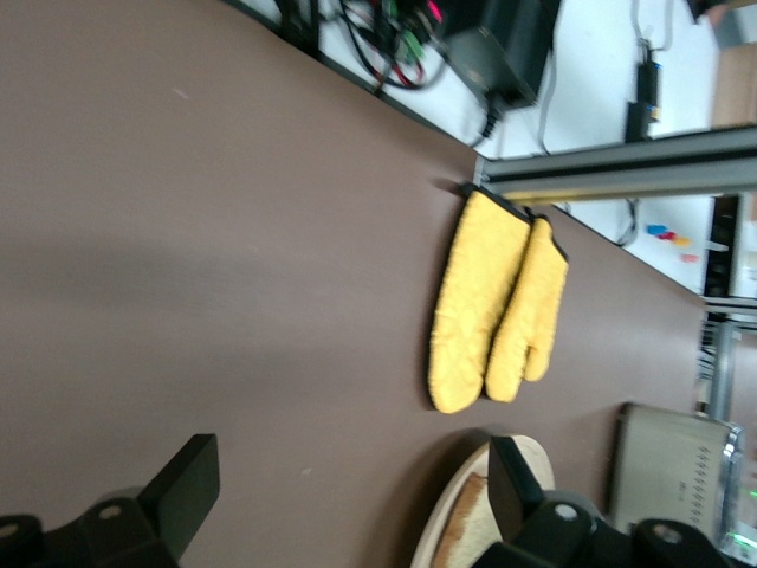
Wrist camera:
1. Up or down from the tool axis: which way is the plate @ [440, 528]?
down
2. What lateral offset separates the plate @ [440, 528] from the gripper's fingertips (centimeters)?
6.7 centimeters right
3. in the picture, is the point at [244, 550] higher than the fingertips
no
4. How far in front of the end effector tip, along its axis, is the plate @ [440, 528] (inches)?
10.4 inches
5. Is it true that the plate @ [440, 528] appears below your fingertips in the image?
yes
